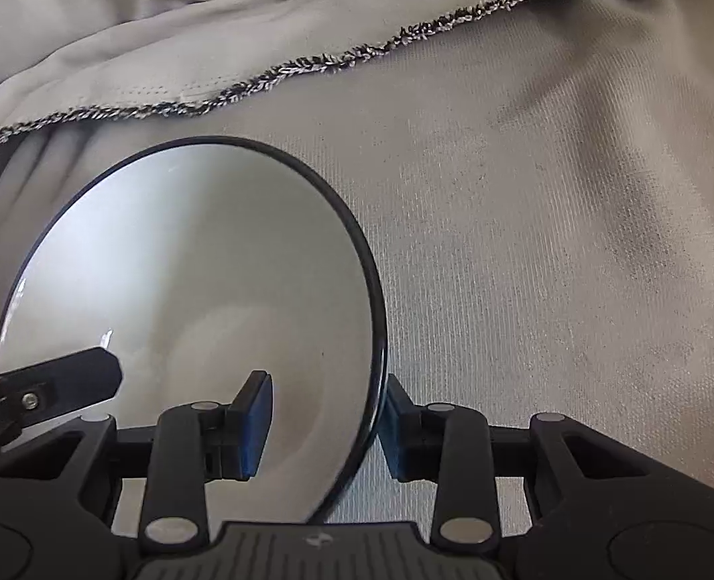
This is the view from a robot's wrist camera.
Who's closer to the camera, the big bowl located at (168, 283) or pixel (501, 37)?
big bowl located at (168, 283)
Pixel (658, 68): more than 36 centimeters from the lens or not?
nope
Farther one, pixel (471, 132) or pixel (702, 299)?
pixel (471, 132)
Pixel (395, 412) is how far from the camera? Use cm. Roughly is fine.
11
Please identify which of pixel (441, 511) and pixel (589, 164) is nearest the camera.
pixel (441, 511)
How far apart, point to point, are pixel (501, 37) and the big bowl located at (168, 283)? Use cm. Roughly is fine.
20
